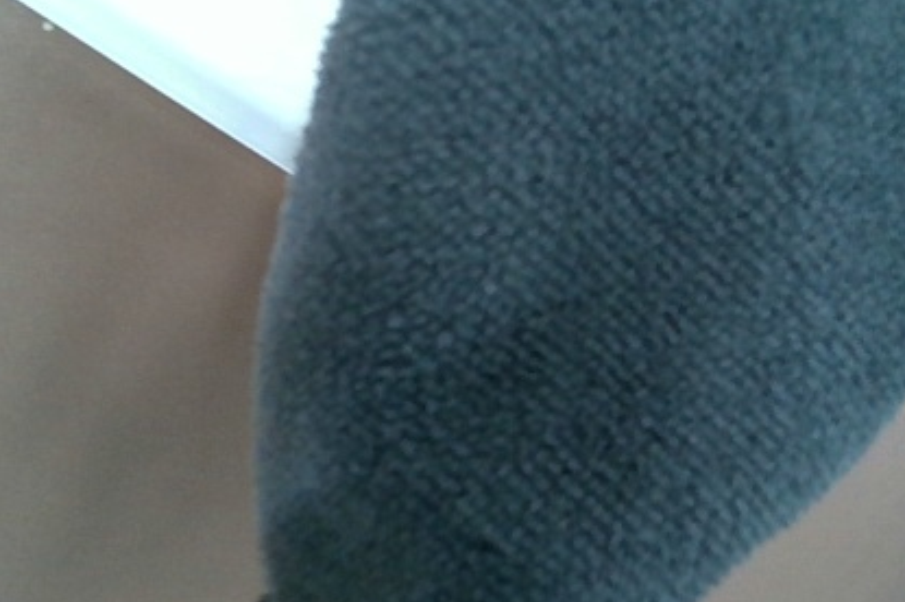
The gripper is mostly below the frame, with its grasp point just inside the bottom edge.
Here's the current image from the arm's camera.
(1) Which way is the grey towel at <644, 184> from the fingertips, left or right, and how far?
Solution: 2.7 cm right.
